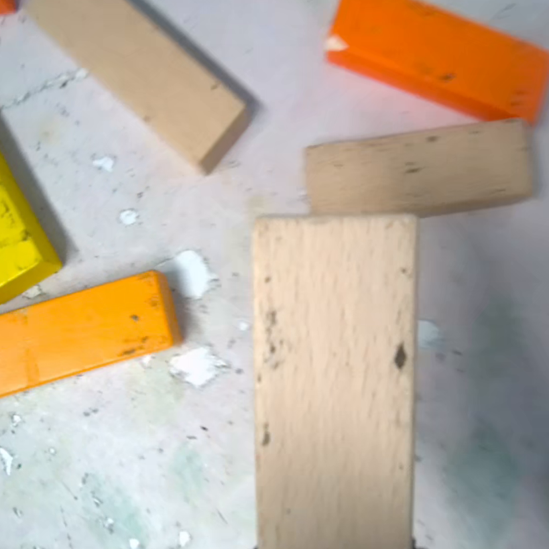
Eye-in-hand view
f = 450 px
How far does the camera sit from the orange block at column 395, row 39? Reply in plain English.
The range from the camera to the orange block at column 395, row 39 is 182 millimetres.
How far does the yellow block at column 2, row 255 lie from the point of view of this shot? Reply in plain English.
The range from the camera to the yellow block at column 2, row 255 is 169 millimetres.
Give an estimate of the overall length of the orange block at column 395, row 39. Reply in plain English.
The estimate for the length of the orange block at column 395, row 39 is 89 millimetres.
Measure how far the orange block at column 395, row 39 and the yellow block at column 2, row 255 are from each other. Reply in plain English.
The distance from the orange block at column 395, row 39 to the yellow block at column 2, row 255 is 171 millimetres.
